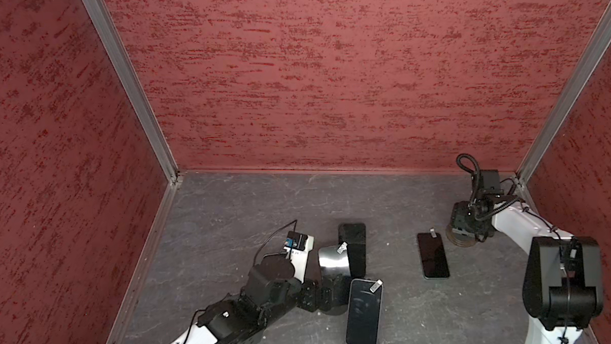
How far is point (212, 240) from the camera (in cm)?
106.8
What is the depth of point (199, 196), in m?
1.172
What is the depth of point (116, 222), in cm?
97.0
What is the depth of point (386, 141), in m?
1.161
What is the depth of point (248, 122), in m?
1.105
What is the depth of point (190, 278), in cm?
98.7
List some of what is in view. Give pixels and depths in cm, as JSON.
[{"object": "black phone on rear stand", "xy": [355, 235], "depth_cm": 93.8}]
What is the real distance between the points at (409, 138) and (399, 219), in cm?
25.5
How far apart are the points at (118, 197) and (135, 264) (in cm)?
21.4
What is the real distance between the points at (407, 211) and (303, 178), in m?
0.358
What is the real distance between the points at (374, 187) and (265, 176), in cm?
36.3
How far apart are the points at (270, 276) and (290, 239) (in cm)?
10.5
